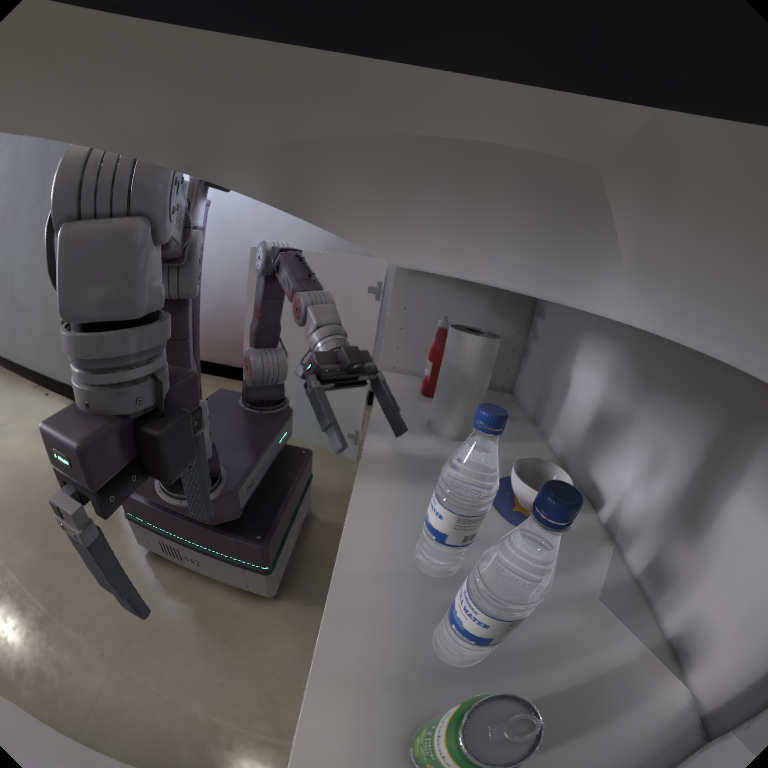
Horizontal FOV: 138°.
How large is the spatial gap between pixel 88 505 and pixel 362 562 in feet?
3.40

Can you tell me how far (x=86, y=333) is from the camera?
102mm

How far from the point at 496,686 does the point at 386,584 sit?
172 millimetres

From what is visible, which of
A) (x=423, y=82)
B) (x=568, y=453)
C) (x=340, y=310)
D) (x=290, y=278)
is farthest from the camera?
(x=340, y=310)

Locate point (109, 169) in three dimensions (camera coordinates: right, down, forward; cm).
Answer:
(-12.1, -9.5, 7.9)

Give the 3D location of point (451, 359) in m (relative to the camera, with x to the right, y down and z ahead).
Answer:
(0.135, -0.049, 0.623)

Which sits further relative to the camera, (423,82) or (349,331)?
(349,331)

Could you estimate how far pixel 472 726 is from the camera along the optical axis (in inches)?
3.96

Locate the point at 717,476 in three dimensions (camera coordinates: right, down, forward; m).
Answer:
(0.415, 0.115, 0.226)

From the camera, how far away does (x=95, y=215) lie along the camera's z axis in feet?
0.29

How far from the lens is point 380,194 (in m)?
0.04

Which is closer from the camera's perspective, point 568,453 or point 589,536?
point 589,536

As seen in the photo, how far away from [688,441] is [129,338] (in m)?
0.58

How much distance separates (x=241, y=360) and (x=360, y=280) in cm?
117.5

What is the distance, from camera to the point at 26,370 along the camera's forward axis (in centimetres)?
114.5

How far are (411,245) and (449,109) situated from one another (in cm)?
12.0

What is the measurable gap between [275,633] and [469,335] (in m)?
0.79

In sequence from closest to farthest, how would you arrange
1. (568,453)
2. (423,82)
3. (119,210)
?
(423,82), (119,210), (568,453)

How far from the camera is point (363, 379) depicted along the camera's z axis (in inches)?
20.86

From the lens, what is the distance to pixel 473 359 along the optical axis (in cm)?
59.9

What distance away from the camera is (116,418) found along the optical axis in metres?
0.12

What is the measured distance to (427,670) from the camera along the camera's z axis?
21.5 cm
